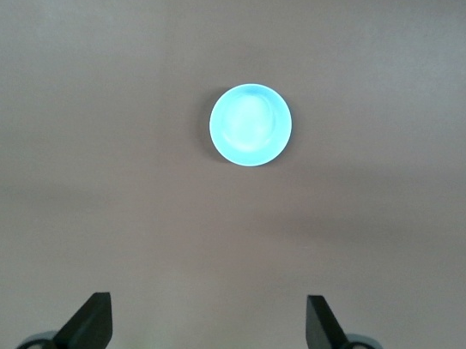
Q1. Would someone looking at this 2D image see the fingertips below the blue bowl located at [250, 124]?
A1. Yes.

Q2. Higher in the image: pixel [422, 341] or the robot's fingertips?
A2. In the image, the robot's fingertips appear higher than pixel [422, 341].

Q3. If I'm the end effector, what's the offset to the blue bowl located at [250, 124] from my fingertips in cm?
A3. The blue bowl is 4.0 cm to the right, 10.6 cm up and 37.0 cm forward.

